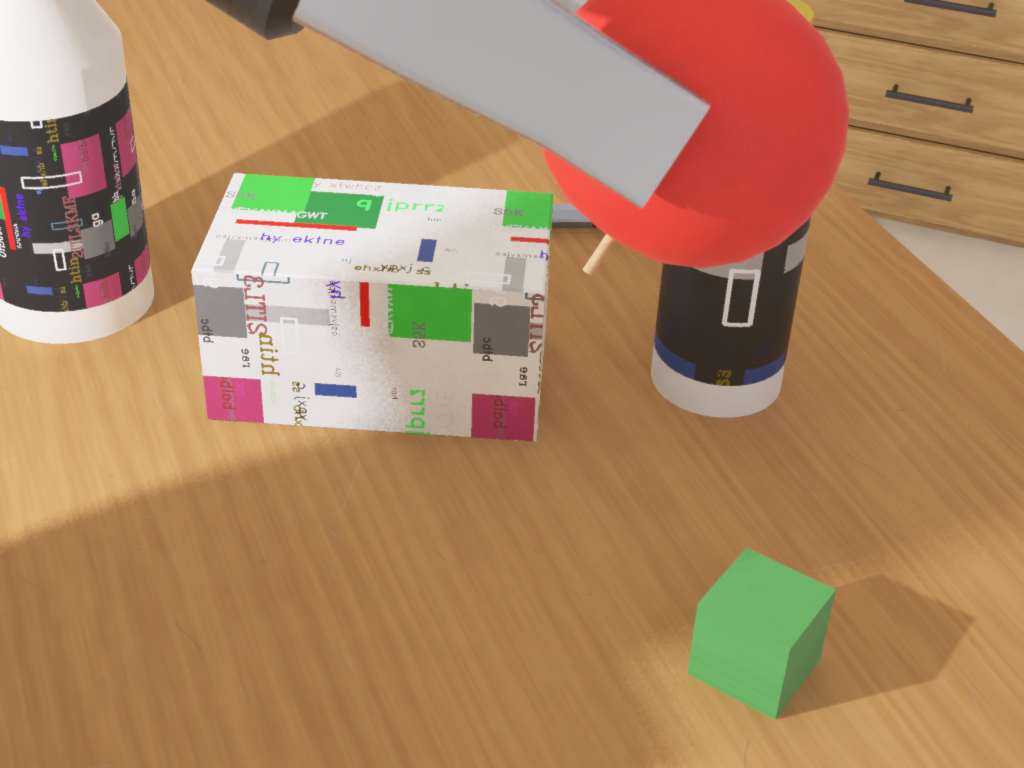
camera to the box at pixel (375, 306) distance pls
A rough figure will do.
Around 526mm
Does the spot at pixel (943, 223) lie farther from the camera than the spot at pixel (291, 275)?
Yep
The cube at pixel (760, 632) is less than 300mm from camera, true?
Nope
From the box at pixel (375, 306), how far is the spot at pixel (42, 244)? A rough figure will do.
Around 140mm
